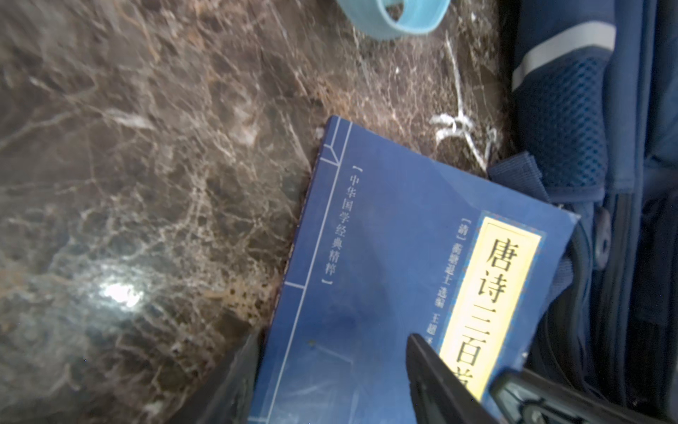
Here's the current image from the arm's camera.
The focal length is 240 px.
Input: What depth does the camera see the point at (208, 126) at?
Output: 3.5 in
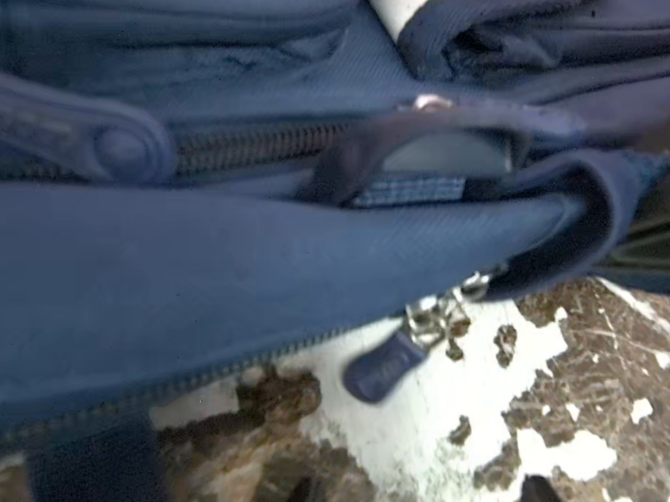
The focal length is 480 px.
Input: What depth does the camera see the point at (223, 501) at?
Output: 5.1 in
